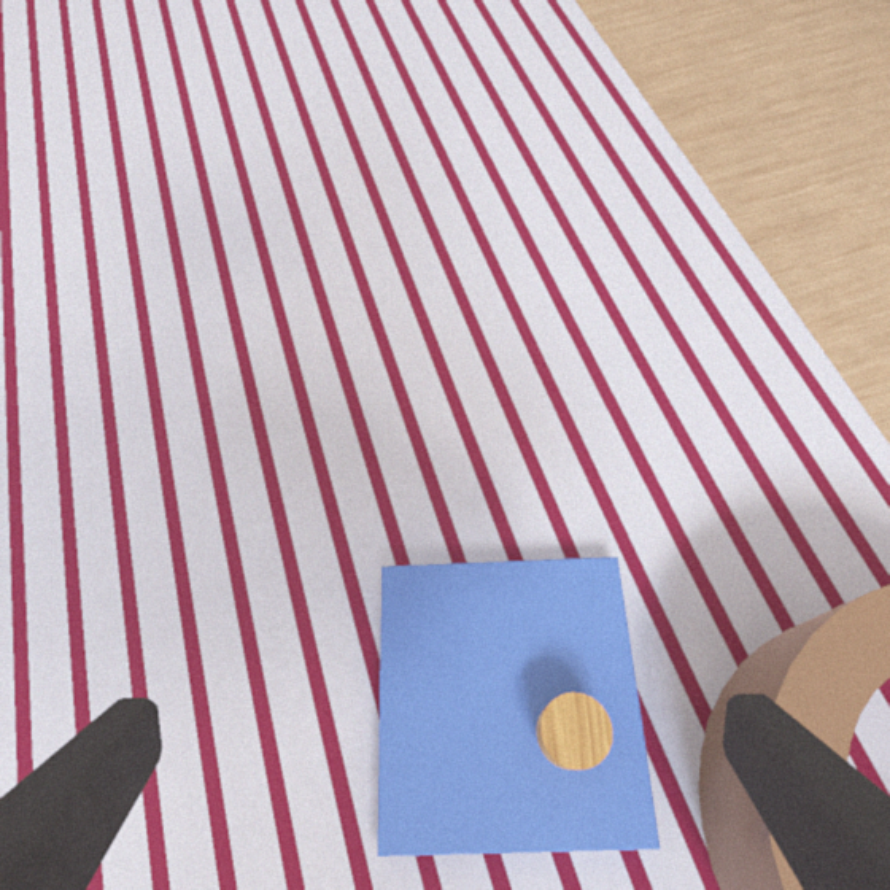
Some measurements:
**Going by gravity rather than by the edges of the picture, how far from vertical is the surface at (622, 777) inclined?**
90 degrees.

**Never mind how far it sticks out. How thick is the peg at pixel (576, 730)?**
0.02 m.

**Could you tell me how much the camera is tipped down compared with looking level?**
64 degrees.

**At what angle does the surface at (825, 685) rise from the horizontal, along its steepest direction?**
0 degrees.

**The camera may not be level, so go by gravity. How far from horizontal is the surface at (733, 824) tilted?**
90 degrees.

